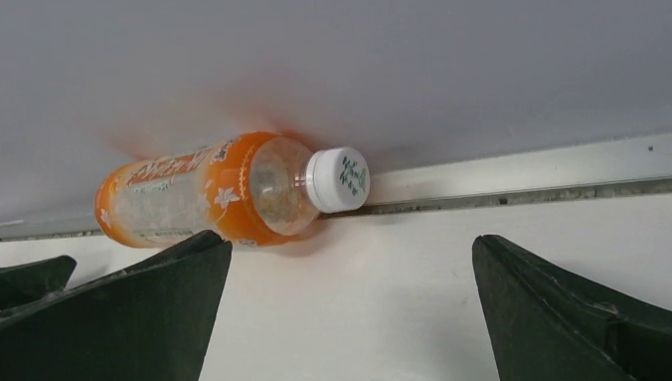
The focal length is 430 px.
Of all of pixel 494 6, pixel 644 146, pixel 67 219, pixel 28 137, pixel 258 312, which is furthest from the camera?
pixel 67 219

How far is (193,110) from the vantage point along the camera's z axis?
25.2 cm

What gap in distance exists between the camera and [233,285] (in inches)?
10.94

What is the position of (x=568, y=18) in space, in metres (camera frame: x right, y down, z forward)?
(0.078, -0.057, 0.138)

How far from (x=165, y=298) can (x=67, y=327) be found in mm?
34

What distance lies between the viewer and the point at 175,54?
0.677 feet

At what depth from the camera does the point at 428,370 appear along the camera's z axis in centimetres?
17.6

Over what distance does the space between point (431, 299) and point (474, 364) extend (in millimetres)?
33

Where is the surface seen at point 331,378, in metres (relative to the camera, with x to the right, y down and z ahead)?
(-0.002, 0.089, 0.203)

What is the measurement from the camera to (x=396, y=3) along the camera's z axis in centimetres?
15.0

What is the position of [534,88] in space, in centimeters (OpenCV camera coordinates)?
(8.1, -4.2, 17.0)

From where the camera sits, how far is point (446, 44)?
161 millimetres

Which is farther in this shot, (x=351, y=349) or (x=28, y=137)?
(x=28, y=137)

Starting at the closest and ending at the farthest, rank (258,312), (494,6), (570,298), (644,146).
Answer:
(570,298) < (494,6) < (644,146) < (258,312)

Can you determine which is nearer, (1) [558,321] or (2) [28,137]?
(1) [558,321]

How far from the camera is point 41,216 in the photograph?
0.57 meters

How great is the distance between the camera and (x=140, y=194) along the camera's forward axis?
10.74 inches

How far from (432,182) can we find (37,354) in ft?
0.62

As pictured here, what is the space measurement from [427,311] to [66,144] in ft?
1.01

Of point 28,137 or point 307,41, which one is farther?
point 28,137

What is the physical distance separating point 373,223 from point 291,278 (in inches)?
2.32

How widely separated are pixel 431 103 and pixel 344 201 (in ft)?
0.20

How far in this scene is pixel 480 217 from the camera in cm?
19.2
